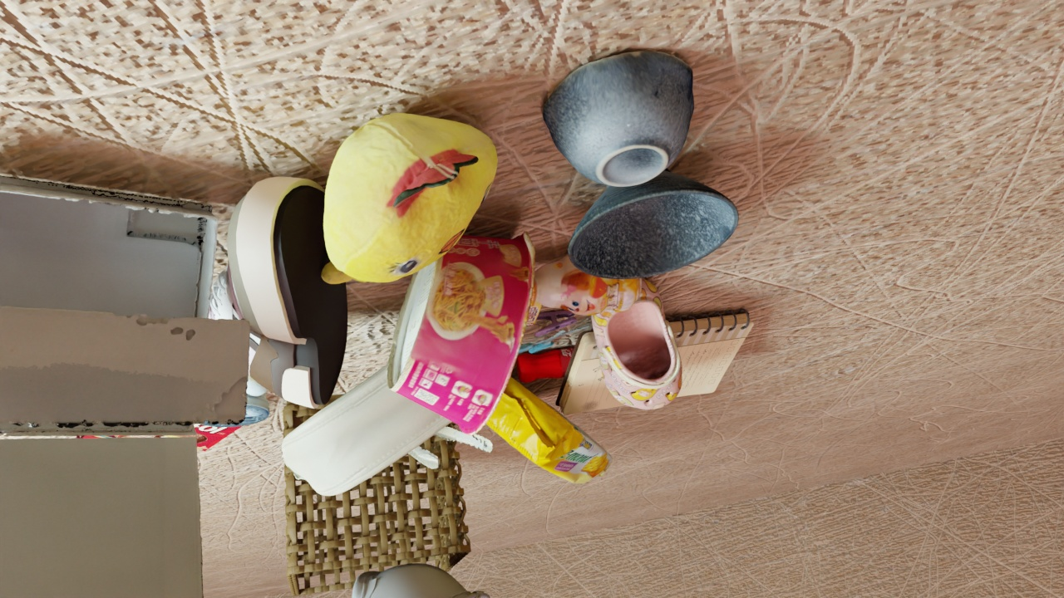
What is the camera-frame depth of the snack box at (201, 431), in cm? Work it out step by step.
Edges: (76, 438), (226, 438)
Physical size parallel to the image plane ≈ 17.9 cm
Apparent size = 226 − 76 = 150 px
Focal length ≈ 760 px
Distance = focal length × physical size / apparent size = 760 × 17.9 / 150 = 90.7 cm
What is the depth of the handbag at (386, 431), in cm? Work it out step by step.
Edges: (312, 488), (489, 439)
Physical size parallel to the image plane ≈ 19.1 cm
Apparent size = √((489 − 312)² + (488 − 439)²) = 184 px
Distance = focal length × physical size / apparent size = 760 × 19.1 / 184 = 78.9 cm
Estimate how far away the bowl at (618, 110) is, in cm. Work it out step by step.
Edges: (542, 112), (692, 112)
Physical size parallel to the image plane ≈ 10.3 cm
Apparent size = 692 − 542 = 150 px
Distance = focal length × physical size / apparent size = 760 × 10.3 / 150 = 52.2 cm
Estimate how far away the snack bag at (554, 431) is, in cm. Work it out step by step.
Edges: (501, 395), (602, 472)
Physical size parallel to the image plane ≈ 16.6 cm
Apparent size = √((602 − 501)² + (472 − 395)²) = 127 px
Distance = focal length × physical size / apparent size = 760 × 16.6 / 127 = 99.3 cm
